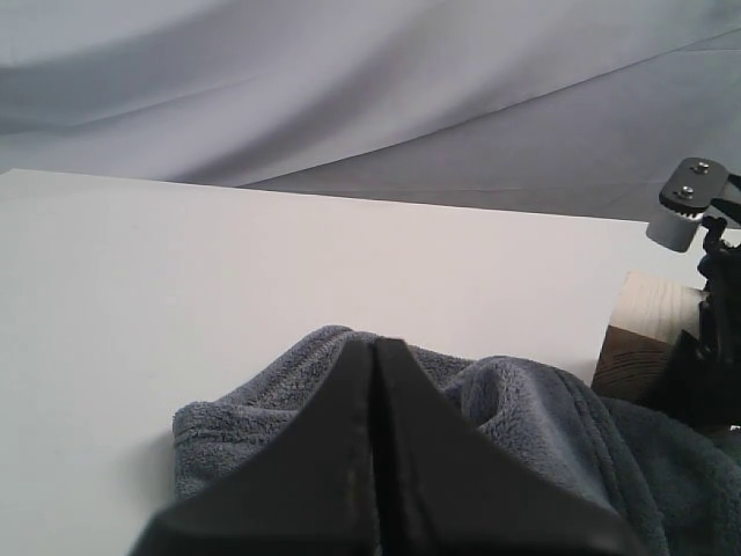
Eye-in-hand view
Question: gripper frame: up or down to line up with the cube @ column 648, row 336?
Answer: Down.

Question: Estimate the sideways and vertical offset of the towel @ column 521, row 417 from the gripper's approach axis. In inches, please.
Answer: Right by 2.9 in; down by 4.0 in.

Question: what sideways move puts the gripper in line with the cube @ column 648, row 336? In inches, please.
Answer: Right by 6.2 in.

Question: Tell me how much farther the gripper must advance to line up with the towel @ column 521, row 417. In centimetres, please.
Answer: 13.1 cm.

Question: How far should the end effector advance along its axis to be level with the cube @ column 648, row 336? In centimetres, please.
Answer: 18.6 cm.

